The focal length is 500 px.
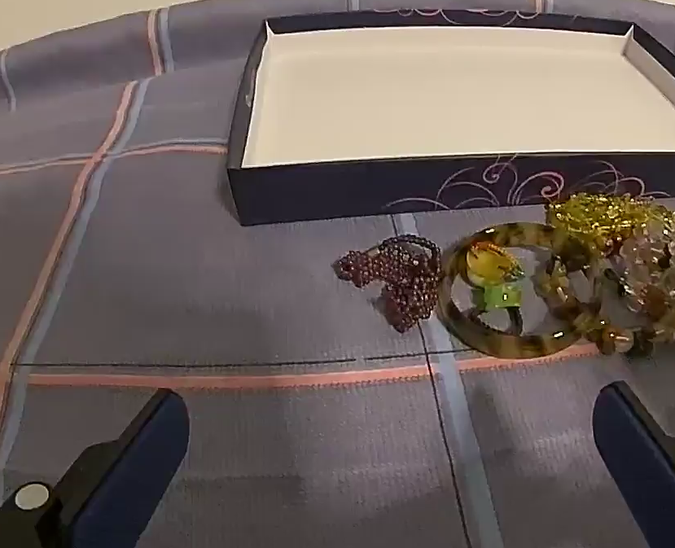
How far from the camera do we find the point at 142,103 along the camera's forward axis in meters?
0.319

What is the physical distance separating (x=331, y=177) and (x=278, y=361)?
0.262 feet

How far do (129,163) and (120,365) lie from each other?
0.463 ft

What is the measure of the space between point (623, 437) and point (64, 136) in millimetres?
354

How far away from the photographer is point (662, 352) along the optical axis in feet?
0.523

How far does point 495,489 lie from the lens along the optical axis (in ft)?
0.440

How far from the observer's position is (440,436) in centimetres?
14.9

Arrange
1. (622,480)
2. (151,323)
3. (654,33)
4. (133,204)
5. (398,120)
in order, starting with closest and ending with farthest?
(622,480) → (151,323) → (133,204) → (398,120) → (654,33)

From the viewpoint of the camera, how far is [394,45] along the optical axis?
0.337 m

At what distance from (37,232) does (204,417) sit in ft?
0.501

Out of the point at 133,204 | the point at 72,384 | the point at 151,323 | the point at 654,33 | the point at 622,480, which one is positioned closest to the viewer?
the point at 622,480

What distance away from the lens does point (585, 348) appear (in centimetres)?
16.5

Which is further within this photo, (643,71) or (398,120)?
(643,71)

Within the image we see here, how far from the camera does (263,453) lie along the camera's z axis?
0.149 m

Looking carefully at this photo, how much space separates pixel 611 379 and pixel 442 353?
6.2 cm

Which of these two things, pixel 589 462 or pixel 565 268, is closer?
pixel 589 462

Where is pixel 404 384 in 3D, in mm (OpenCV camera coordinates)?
(22, 37, 164)

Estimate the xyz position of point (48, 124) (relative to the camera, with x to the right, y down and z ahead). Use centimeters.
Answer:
(-22.2, -10.8, 32.1)

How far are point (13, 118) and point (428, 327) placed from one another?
379 mm

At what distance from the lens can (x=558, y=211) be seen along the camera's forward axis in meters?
0.213

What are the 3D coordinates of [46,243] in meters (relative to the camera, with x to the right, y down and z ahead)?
(-0.150, -0.014, 0.225)

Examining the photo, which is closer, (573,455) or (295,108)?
(573,455)

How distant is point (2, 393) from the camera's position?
0.163 meters
